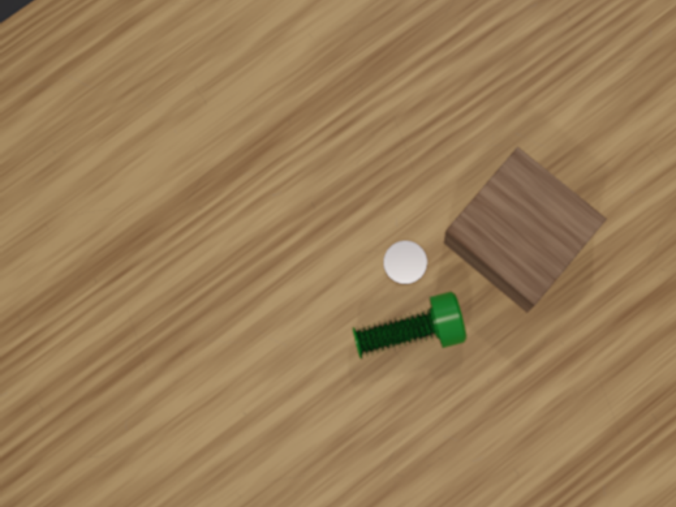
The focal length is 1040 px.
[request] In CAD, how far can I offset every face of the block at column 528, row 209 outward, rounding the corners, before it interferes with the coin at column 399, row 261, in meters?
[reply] 0.010m.
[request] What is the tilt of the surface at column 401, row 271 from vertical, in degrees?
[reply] 90 degrees.
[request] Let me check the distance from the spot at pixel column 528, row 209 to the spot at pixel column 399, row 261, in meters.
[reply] 0.070m.
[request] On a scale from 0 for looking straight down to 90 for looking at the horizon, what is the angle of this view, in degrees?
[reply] 10 degrees.
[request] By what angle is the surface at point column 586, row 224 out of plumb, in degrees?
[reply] 90 degrees.
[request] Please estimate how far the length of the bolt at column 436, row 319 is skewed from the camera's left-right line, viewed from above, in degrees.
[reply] 14 degrees.
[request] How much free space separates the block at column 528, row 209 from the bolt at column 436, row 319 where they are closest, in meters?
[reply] 0.016m.
